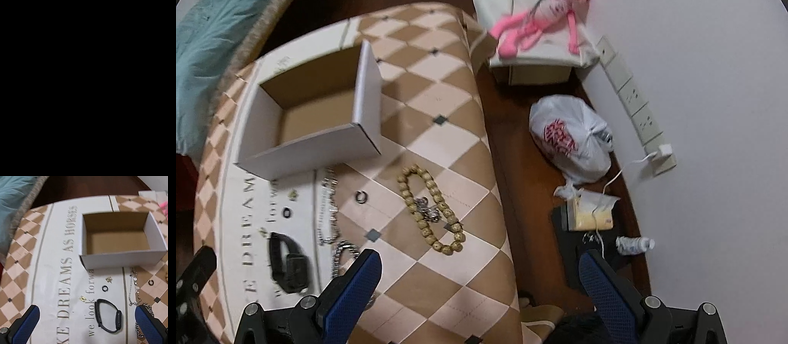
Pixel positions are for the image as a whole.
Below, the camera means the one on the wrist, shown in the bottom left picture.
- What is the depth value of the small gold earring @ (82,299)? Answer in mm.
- Estimated at 244 mm.
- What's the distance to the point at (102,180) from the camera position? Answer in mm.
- The depth is 1349 mm.
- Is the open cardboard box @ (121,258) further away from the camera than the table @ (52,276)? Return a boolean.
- False
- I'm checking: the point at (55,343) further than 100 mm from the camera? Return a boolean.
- True
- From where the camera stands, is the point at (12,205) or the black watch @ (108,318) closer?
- It looks like the black watch @ (108,318) is nearer.
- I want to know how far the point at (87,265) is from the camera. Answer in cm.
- Its depth is about 25.6 cm.
